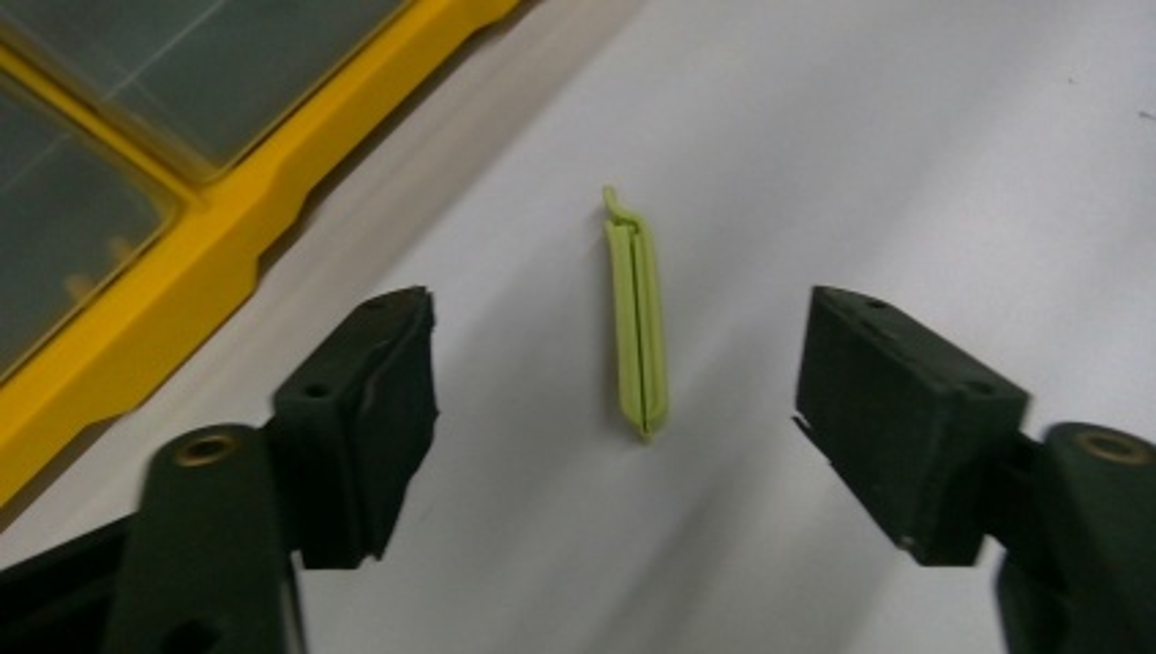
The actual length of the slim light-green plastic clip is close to 5.9 centimetres.
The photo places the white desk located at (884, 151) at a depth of 15.9 centimetres.
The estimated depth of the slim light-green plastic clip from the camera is 14.5 centimetres.
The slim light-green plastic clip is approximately 1.2 centimetres in width.
